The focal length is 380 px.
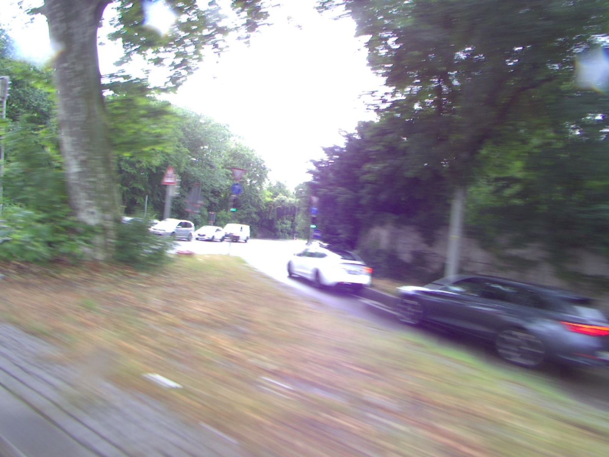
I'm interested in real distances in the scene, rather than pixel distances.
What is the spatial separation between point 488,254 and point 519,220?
101 inches

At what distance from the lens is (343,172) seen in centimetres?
2040

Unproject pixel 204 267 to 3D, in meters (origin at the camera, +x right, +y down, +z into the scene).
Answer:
(-3.27, 1.22, 12.35)

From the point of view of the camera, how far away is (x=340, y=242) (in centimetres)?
2797

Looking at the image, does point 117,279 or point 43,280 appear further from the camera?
point 117,279

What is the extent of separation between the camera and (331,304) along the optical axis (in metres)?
10.1

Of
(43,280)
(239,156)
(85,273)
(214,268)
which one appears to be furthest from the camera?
(239,156)

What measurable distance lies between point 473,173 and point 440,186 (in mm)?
3666

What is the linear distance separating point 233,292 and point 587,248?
1188cm

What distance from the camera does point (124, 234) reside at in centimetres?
941

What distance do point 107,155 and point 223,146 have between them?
173ft

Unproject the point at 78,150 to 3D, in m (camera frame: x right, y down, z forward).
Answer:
(-5.25, -1.73, 8.91)

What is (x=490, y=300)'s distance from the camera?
7.08m

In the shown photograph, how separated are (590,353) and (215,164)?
6378 centimetres

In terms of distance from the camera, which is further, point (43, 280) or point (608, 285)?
point (608, 285)

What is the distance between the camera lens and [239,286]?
9.44m

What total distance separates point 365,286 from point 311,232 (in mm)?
17081

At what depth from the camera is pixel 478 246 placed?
14897 millimetres

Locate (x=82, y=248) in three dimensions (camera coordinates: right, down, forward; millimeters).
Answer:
(-5151, 442, 8856)

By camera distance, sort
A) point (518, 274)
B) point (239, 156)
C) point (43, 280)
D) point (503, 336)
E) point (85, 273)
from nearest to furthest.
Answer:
point (503, 336)
point (43, 280)
point (85, 273)
point (518, 274)
point (239, 156)

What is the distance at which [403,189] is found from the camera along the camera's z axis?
57.3ft

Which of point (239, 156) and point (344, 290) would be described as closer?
point (344, 290)

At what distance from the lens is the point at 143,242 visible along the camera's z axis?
9.66 meters
